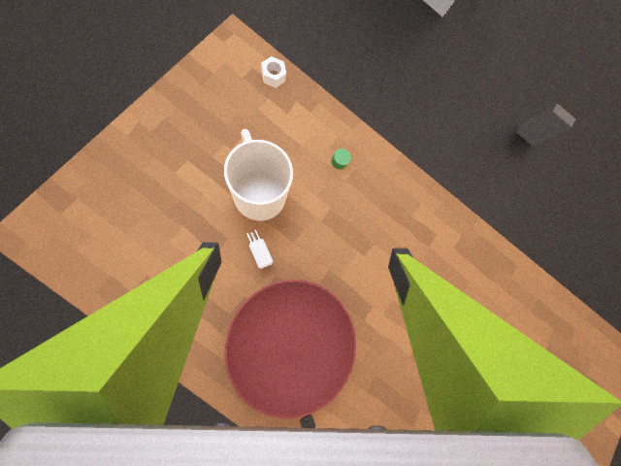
**Question:** Which is at less depth: the point at (427, 42) or the mug at (258, 178)?
**Answer:** the mug at (258, 178)

**Question:** How far does the camera sit from the charger at (260, 251) (m)?
**Answer:** 0.394 m

**Question:** Now find how far the bowl at (290, 349) is from the key at (308, 422). [m]
**Answer:** 0.110 m

